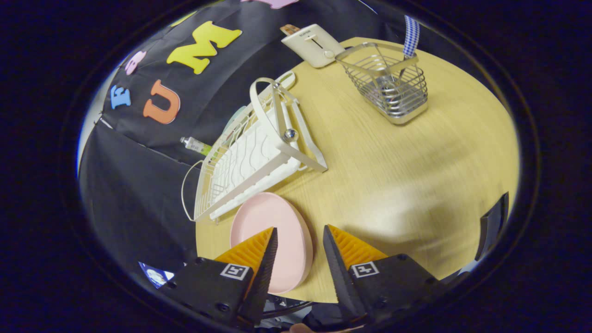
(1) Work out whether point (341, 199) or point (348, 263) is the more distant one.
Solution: Point (341, 199)
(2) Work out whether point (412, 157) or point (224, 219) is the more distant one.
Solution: Point (224, 219)
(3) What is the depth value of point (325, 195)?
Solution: ~0.189 m
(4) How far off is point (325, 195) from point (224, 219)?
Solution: ~0.328 m
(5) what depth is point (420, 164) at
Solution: ~0.121 m
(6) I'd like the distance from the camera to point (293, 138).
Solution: ~0.152 m
